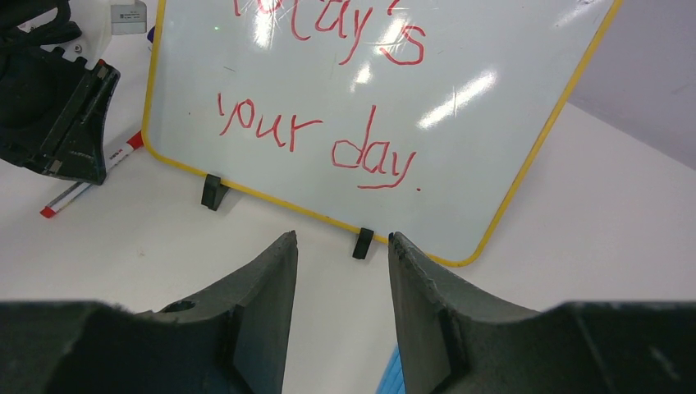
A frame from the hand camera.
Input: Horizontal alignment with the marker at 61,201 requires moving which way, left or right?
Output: left
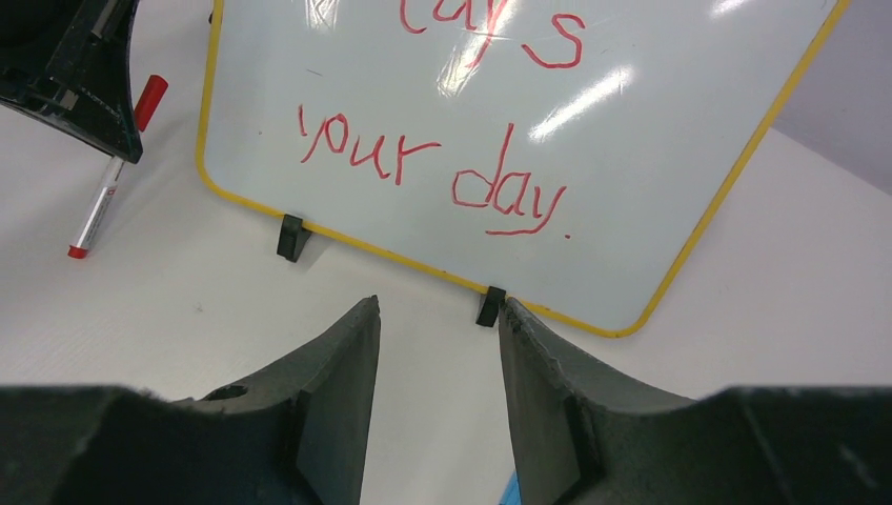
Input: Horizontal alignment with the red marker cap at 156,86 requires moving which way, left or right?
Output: left
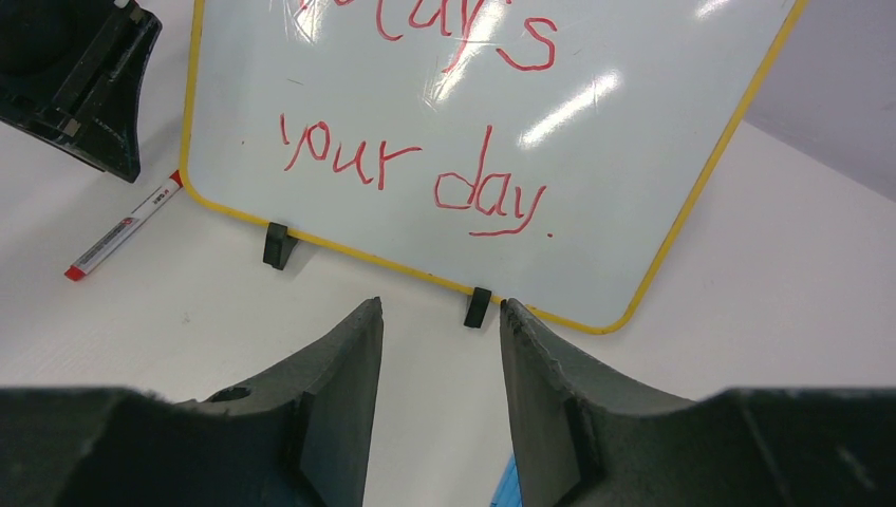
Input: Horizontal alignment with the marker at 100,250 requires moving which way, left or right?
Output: left
